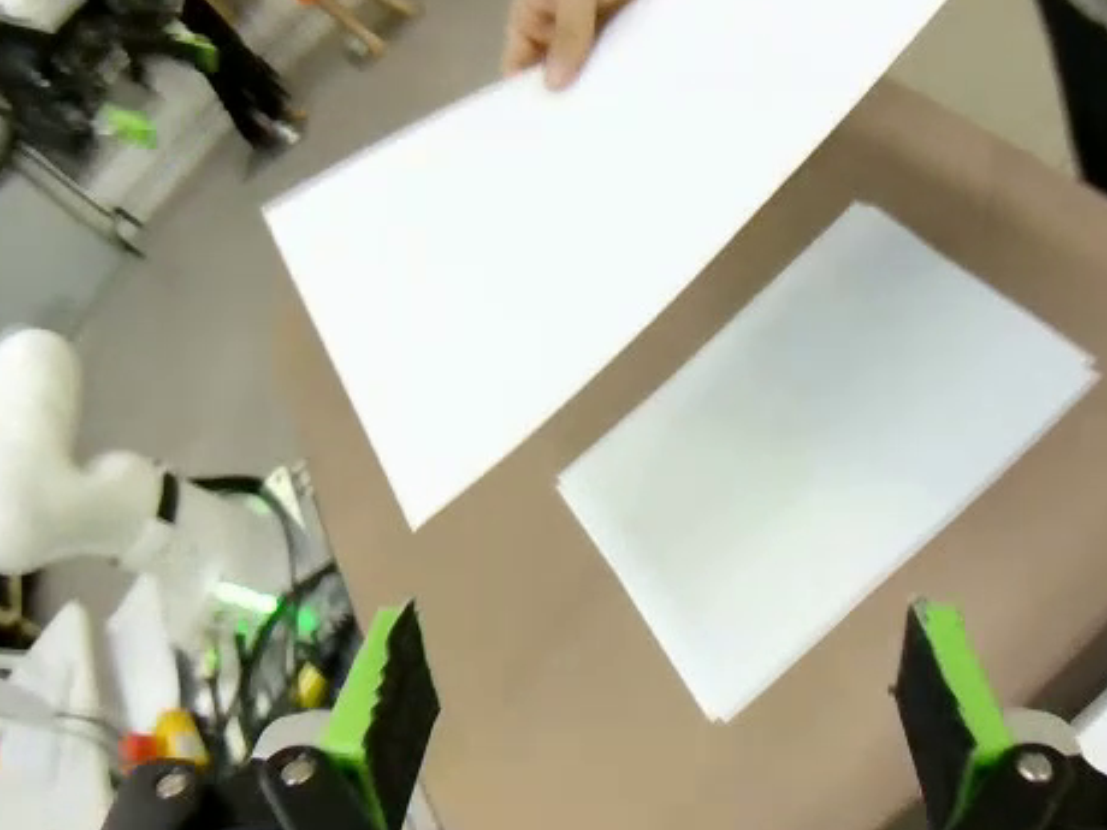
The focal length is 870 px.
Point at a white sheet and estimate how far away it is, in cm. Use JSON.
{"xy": [879, 383], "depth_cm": 52.3}
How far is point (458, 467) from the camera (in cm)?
30.9
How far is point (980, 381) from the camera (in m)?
0.490
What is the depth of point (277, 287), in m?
2.741
